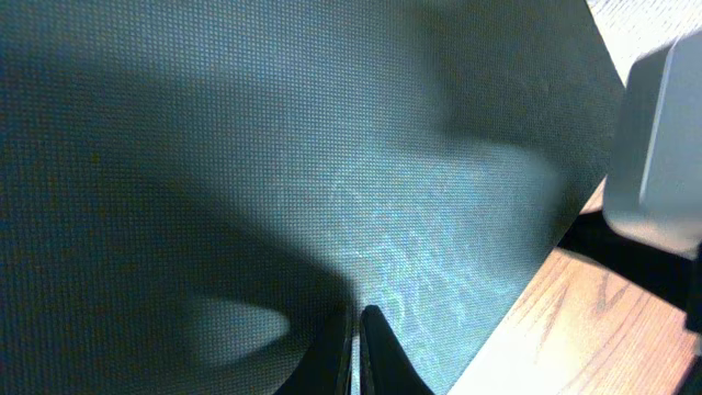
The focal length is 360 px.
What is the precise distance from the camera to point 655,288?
114mm

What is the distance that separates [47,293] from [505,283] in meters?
0.14

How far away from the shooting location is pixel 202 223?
3.52 inches

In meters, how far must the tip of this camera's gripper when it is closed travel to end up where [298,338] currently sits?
0.02

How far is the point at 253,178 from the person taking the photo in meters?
0.09

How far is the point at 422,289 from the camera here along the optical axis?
0.12m

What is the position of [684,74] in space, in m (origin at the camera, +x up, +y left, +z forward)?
(0.023, -0.060, 0.064)

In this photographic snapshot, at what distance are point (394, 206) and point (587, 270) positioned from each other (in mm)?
234

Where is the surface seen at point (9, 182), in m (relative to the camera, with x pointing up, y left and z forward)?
(0.003, 0.072, 0.073)

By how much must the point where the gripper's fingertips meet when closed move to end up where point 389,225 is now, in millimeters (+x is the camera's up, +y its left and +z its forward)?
(25, -12, 16)

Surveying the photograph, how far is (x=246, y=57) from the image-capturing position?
0.298 feet

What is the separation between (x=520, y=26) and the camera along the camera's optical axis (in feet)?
0.42

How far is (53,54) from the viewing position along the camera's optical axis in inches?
2.95

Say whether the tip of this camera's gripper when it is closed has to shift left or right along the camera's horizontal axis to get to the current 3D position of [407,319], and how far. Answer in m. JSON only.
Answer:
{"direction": "right", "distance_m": 0.018}

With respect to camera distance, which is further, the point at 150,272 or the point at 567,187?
the point at 567,187

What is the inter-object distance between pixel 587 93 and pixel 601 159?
2.8cm

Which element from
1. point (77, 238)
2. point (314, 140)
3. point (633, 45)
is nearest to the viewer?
point (77, 238)

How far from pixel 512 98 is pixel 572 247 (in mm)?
67

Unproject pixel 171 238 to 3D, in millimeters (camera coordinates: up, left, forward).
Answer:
(-10, 45, 87)

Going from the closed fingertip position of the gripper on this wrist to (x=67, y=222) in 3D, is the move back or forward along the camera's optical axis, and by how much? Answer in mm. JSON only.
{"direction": "back", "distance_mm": 17}

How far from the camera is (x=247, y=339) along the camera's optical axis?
95 millimetres

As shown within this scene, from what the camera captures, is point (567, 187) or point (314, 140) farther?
point (567, 187)

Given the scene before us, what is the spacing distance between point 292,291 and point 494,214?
0.08 meters

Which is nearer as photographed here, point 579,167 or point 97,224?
point 97,224

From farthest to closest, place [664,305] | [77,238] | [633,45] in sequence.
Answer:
1. [664,305]
2. [633,45]
3. [77,238]

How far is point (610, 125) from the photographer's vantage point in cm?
14.8

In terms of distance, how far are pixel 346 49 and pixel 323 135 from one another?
1.01 inches
